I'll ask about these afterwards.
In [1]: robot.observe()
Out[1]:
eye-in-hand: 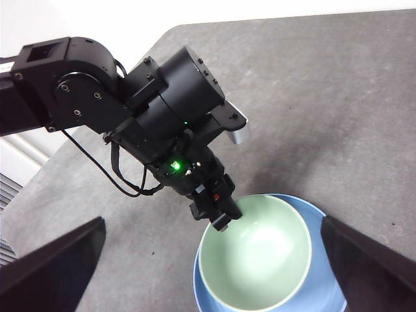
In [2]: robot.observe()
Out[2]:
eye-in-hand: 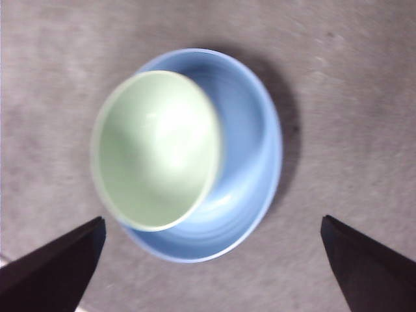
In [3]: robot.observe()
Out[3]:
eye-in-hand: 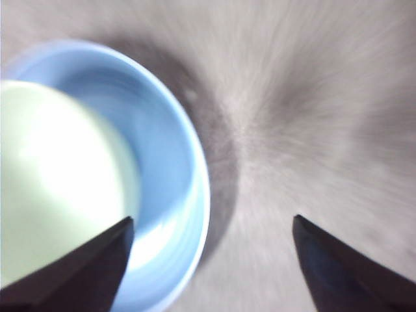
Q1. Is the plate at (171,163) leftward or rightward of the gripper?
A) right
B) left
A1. B

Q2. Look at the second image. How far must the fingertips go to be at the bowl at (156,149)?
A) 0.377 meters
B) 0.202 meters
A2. B

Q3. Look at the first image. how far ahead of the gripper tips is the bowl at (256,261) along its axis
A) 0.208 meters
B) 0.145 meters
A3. A

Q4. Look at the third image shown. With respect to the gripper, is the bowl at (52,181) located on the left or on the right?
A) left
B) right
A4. A

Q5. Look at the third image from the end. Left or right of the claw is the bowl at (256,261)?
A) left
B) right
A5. B

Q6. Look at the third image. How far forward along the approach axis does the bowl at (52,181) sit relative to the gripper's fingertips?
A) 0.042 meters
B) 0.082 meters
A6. B

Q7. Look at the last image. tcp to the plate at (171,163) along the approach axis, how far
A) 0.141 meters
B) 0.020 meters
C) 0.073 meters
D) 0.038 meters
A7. C

